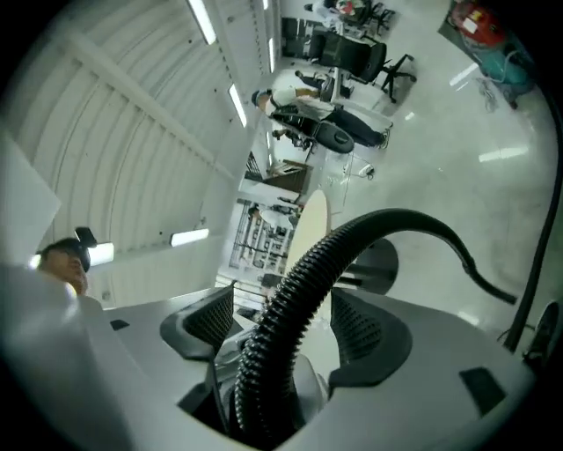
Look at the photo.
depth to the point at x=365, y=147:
1.937 m
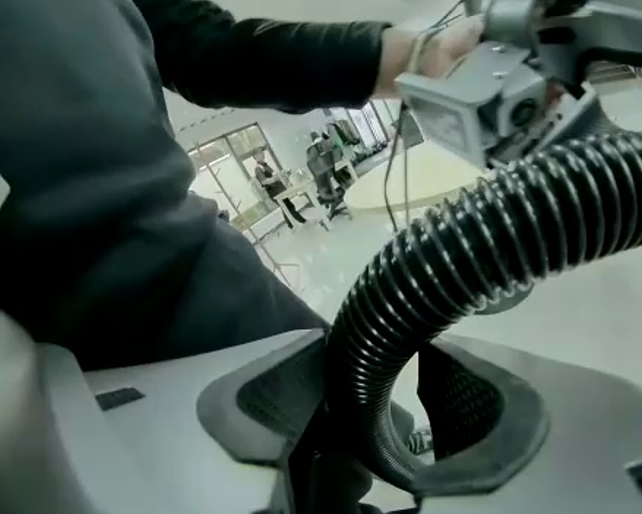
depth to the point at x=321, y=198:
3.058 m
